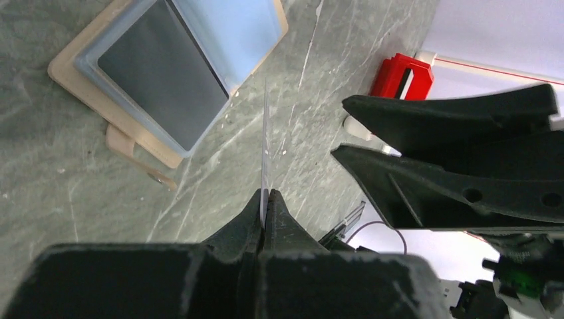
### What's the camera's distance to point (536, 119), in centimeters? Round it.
Approximately 17 cm.

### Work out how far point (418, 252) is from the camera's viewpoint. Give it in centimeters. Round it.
Approximately 90 cm.

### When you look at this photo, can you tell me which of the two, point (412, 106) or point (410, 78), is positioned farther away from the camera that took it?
Point (410, 78).

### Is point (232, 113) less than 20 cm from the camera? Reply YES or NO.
NO.

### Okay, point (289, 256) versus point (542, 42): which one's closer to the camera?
Point (289, 256).

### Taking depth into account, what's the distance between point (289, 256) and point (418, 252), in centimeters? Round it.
Approximately 101 cm.

